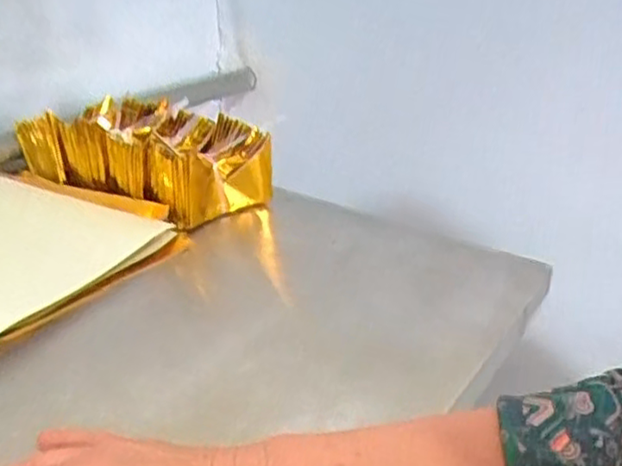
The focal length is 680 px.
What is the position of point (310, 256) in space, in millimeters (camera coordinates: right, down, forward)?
(-1, 22, 640)

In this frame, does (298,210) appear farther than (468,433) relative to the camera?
Yes

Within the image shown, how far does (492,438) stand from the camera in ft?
1.099

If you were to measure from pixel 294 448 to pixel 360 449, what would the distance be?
0.107 feet

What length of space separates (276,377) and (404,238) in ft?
0.698

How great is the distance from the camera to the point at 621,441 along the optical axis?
315mm

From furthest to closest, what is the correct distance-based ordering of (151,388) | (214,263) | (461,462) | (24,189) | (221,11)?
(221,11) → (24,189) → (214,263) → (151,388) → (461,462)

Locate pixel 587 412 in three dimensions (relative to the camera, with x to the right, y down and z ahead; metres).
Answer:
(0.136, 0.088, 0.326)

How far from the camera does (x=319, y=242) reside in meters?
0.642

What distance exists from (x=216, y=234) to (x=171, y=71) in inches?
19.16

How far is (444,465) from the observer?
0.325 meters

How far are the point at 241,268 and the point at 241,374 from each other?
0.168 m

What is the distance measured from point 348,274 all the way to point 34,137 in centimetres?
35.9

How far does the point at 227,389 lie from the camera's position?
0.464m

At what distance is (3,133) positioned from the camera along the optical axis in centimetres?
76.2

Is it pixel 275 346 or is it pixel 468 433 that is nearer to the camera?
pixel 468 433

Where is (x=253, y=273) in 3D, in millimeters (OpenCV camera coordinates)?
(-53, 37, 636)

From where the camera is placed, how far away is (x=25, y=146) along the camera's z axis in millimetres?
731

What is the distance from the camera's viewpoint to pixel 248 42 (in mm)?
983

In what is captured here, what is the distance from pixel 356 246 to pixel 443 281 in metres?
0.087

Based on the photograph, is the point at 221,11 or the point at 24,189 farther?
the point at 221,11

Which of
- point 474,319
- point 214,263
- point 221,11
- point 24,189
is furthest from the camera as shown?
point 221,11

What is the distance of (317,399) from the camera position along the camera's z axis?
1.459 ft
